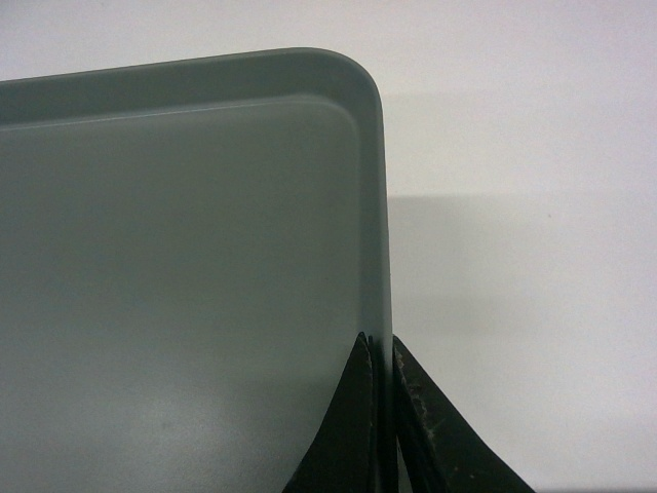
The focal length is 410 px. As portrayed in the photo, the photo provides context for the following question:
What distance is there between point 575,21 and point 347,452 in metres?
0.404

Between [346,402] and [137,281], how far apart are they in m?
0.083

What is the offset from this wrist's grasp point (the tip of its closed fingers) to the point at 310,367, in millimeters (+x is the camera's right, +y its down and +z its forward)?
(-15, 6, 5)

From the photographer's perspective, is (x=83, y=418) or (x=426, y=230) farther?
(x=426, y=230)

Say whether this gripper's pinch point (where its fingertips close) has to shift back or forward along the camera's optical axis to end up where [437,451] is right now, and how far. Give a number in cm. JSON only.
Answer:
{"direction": "back", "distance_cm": 3.6}

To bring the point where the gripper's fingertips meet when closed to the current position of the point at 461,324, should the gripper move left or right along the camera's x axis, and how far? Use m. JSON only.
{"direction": "right", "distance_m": 0.055}

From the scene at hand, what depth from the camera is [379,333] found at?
3.63 inches

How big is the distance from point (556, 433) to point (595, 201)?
0.437 ft

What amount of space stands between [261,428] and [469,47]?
1.113 ft

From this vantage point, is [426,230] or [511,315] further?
[426,230]

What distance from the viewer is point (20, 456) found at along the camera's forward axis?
4.14 inches

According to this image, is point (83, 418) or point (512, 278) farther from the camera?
point (512, 278)

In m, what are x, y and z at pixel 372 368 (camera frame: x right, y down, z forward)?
(0.008, 0.023, 0.085)

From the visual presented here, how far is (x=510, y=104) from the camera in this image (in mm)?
287

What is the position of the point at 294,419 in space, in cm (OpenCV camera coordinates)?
(-1.0, 4.0, 10.1)

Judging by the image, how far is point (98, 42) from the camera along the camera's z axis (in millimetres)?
407

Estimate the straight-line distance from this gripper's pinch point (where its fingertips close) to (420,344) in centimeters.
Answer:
11.0

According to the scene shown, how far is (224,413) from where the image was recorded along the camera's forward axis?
10.3 cm

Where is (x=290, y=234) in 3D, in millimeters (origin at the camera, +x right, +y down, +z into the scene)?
(-14, -6, 129)

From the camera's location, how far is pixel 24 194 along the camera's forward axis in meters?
0.155

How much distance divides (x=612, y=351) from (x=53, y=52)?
0.526 meters

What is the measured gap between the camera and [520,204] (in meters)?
0.238

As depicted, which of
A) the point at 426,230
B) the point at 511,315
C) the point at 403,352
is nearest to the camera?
the point at 403,352

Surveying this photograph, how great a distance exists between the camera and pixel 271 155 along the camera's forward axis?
0.148m

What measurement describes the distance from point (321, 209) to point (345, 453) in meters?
0.083

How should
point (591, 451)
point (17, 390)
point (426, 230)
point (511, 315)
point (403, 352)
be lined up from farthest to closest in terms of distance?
point (426, 230), point (511, 315), point (591, 451), point (17, 390), point (403, 352)

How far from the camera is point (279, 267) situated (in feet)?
0.405
